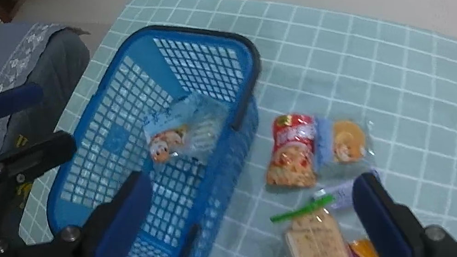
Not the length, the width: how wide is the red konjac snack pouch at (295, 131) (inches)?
Roughly 2.0 in
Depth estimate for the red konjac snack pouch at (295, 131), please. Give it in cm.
Roughly 33.6 cm
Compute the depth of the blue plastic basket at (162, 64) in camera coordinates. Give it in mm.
Roughly 351 mm
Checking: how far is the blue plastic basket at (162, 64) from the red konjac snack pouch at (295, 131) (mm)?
Roughly 188 mm
